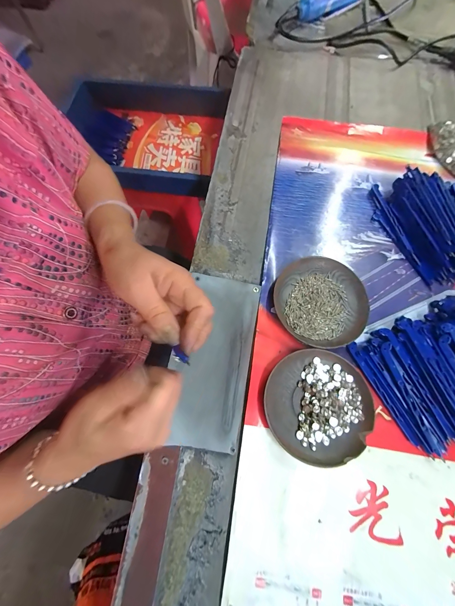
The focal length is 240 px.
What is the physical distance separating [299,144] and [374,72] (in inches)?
9.91

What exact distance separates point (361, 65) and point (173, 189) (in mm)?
448

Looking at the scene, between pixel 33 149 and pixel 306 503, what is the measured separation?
412mm

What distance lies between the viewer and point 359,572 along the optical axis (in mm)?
224

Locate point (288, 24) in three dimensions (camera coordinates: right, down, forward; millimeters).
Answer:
(128, -586, 496)

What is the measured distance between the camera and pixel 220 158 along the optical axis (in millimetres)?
391

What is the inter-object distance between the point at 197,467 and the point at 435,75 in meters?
0.789

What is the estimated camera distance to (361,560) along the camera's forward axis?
0.226 metres

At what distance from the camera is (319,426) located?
0.252 m

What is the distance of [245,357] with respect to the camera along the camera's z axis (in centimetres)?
27.9

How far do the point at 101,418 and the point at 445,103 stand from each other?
0.702m

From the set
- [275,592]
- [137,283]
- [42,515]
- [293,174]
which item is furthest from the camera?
[42,515]

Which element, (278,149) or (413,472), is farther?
(278,149)

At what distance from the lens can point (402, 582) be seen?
22.0 centimetres

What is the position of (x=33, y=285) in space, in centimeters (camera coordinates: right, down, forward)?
(-18.2, -1.6, 22.1)

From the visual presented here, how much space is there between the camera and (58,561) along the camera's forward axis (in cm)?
73.8

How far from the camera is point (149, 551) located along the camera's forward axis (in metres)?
0.222

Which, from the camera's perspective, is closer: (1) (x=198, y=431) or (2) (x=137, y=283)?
(2) (x=137, y=283)

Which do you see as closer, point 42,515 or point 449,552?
point 449,552

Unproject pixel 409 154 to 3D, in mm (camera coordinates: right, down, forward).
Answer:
(307, -250, 397)

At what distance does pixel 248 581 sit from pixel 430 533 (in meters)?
0.183

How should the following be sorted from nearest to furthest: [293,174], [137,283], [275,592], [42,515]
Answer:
1. [137,283]
2. [275,592]
3. [293,174]
4. [42,515]

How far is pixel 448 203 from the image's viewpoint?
1.048 ft
